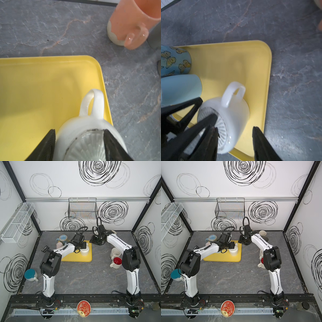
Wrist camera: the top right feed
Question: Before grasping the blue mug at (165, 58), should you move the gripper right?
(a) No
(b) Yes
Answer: a

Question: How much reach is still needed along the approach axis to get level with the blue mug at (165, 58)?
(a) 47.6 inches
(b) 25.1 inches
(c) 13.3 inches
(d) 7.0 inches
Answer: d

